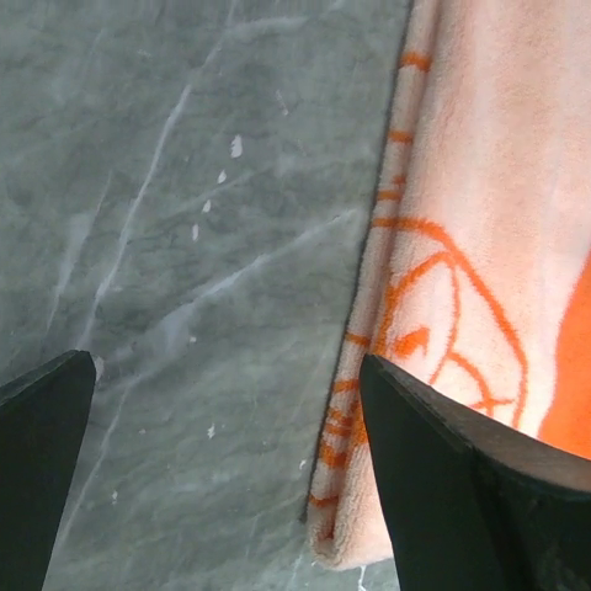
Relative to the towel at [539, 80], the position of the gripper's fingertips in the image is lower.
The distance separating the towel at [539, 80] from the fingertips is 17.1 centimeters.
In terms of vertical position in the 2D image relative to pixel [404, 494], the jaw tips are further up.
